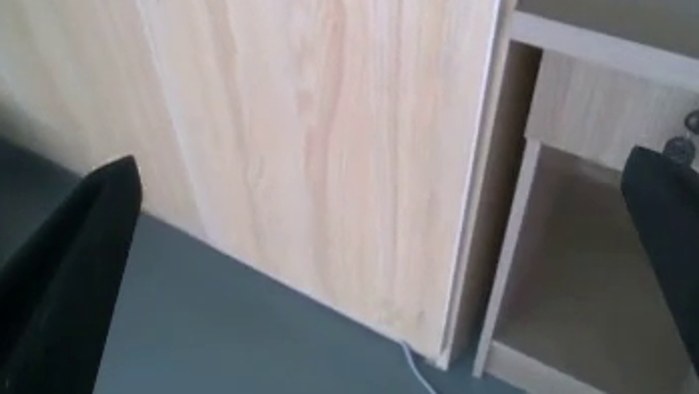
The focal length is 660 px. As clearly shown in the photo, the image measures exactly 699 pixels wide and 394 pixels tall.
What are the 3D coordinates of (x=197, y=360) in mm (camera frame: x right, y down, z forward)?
(-248, 271, 1072)

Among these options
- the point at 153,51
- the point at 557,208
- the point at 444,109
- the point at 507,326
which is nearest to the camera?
the point at 444,109

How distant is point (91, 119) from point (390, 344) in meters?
0.599

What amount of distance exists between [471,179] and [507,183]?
3.81 inches

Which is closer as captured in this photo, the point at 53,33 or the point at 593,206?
the point at 53,33

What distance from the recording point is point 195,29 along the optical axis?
744mm

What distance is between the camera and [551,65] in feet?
1.907

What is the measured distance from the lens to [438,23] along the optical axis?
0.591 m

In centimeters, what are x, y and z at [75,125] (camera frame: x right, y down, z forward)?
(-44.3, -11.5, 104.8)

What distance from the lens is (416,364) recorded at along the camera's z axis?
1.073 metres

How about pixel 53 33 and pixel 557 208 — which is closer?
pixel 53 33

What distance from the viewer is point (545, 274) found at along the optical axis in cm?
104.4

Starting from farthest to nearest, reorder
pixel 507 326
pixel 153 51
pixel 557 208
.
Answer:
1. pixel 557 208
2. pixel 507 326
3. pixel 153 51

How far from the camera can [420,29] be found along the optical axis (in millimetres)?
605

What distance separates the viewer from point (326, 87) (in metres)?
0.712

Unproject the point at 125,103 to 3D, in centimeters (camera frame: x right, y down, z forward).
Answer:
(-31.7, -13.2, 92.3)

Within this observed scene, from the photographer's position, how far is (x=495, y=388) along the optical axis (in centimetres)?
105.5

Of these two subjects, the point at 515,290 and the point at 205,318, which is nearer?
the point at 515,290

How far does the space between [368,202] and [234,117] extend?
0.199 meters

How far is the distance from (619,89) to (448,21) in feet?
0.508

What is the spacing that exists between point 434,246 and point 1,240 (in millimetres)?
857

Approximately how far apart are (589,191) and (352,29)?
65.6 centimetres

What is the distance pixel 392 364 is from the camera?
106.9cm
